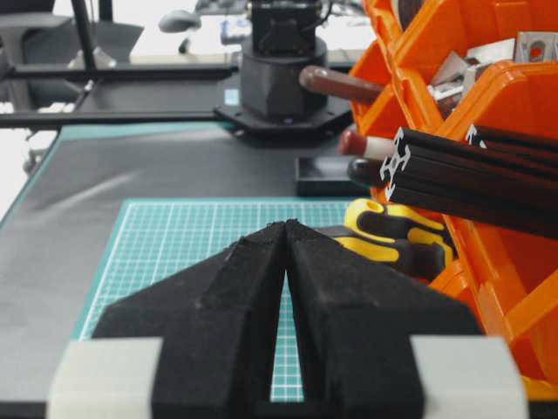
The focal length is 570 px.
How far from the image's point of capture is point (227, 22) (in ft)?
3.62

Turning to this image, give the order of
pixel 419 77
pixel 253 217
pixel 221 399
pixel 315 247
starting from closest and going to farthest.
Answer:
pixel 221 399
pixel 315 247
pixel 419 77
pixel 253 217

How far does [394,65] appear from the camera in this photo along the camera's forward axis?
341 mm

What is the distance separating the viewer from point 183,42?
102.0 cm

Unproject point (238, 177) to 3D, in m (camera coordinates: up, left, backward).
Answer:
(0.048, 0.044, -0.677)

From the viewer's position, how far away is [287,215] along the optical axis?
0.62 meters

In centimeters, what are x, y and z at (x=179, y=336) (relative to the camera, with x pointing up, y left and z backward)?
(-1.7, 1.4, -8.0)

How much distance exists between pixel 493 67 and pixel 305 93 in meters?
0.52

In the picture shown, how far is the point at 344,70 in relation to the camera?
2.999 feet

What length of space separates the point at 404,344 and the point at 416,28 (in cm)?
29.5

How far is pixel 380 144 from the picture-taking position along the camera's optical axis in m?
0.41

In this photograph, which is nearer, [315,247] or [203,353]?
[203,353]

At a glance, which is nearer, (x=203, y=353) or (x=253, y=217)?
(x=203, y=353)

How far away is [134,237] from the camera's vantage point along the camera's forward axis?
1.945ft

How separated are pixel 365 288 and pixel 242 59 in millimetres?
677

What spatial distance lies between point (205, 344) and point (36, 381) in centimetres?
43.1

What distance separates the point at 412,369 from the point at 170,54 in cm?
98.4

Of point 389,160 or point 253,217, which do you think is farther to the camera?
point 253,217

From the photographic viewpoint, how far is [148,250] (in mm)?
576

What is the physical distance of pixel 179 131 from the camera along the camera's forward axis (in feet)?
2.50

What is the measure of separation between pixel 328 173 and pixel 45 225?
315 millimetres

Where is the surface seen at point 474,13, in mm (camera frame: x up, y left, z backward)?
(118, -115, -328)

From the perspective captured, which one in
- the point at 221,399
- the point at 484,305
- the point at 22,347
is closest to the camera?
the point at 221,399
